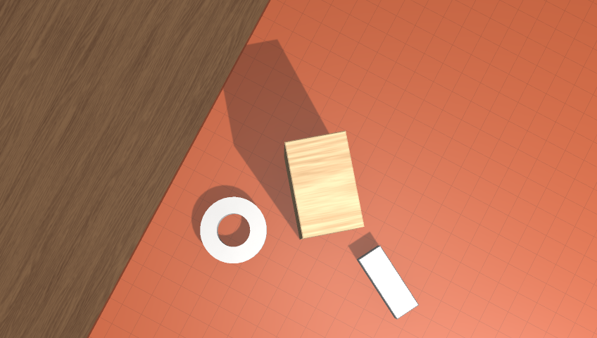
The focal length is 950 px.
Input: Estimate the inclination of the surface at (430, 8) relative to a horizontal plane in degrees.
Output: ~0 deg.
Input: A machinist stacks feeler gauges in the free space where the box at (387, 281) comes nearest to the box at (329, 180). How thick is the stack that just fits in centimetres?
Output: ~2.6 cm.
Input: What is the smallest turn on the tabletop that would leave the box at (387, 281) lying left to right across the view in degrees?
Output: ~57 deg.
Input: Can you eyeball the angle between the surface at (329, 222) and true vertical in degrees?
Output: ~90 deg.
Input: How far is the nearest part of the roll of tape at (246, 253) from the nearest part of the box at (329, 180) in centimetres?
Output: ~2.9 cm.
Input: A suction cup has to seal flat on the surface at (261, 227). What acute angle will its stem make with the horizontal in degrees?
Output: ~90 deg.
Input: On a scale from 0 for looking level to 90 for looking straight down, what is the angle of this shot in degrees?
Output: ~85 deg.
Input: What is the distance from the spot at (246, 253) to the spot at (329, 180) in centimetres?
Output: ~14.9 cm.
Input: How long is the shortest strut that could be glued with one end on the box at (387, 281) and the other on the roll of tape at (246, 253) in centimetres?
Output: ~9.1 cm.
